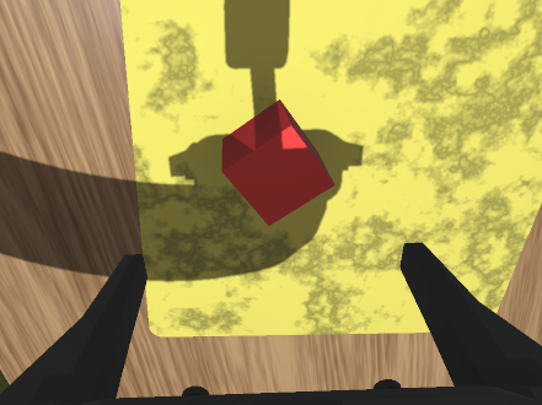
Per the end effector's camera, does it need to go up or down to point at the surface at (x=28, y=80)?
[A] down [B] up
[B] up

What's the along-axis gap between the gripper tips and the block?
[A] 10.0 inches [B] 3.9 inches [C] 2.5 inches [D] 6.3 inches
[B] 3.9 inches

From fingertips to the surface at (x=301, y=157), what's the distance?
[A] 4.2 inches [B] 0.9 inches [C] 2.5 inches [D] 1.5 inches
[A] 4.2 inches

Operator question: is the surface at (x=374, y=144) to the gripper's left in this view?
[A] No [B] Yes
[A] No

